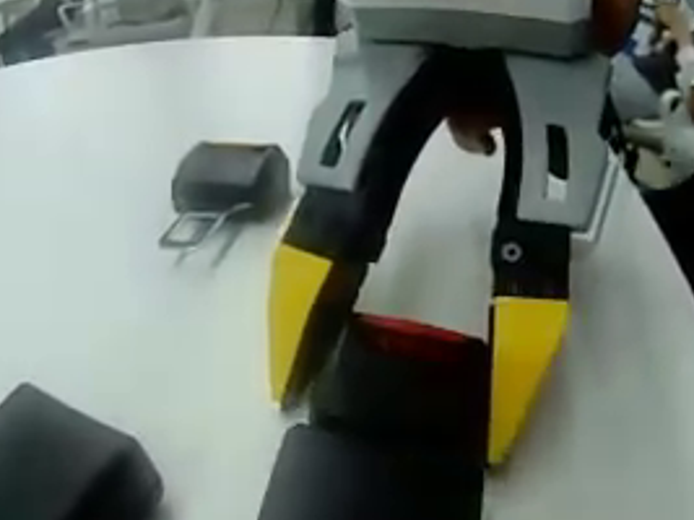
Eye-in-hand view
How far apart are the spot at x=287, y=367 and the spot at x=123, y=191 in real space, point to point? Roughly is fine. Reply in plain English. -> A string stretched from the spot at x=287, y=367 to the spot at x=123, y=191 would measure 0.19 metres.
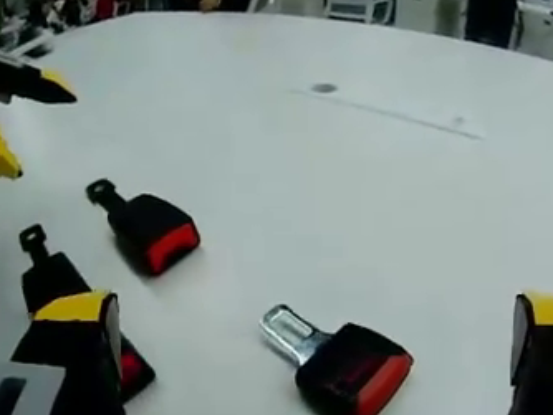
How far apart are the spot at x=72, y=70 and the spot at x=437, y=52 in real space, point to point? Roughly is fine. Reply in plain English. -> A string stretched from the spot at x=72, y=70 to the spot at x=437, y=52 would measure 0.97 metres.
